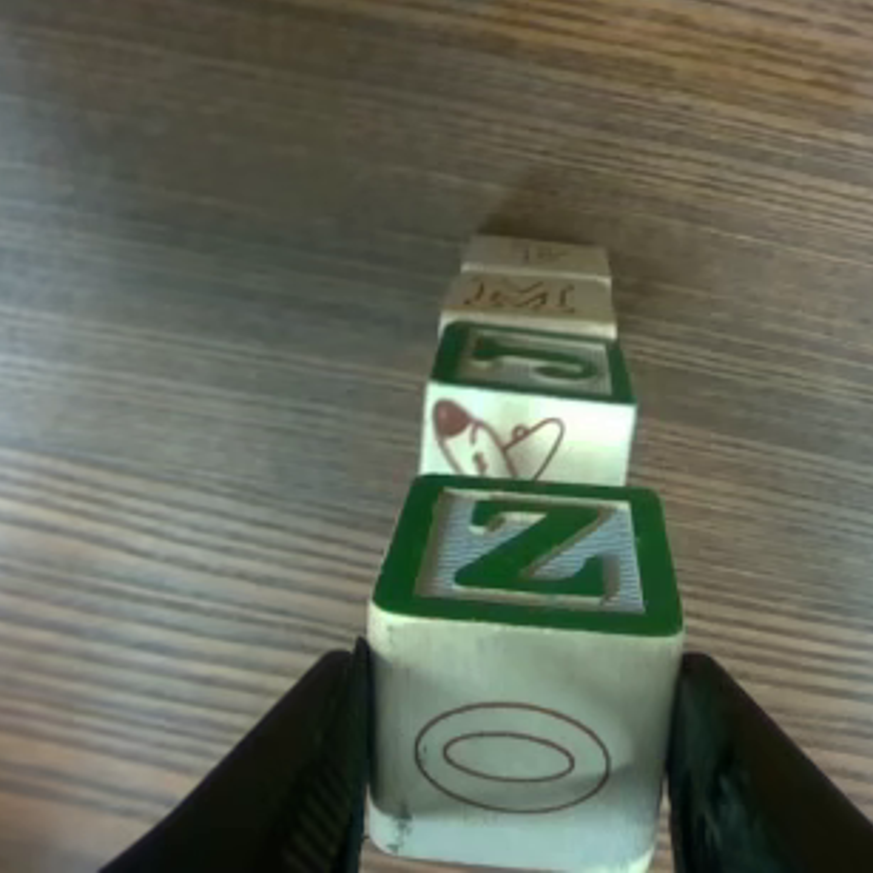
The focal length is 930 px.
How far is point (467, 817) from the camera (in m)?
0.092
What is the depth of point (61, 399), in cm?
22.8
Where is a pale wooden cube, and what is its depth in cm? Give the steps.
Pixel: (524, 601)
Opposite edges: (373, 665), (671, 684)
Apparent span = sqrt((671 - 373)**2 + (684 - 665)**2) = 299 px
Actual span ~ 2.9 cm
Distance = focal length * actual span / apparent span = 930 * 2.9 / 299 = 9.0 cm
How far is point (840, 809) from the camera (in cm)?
6.2
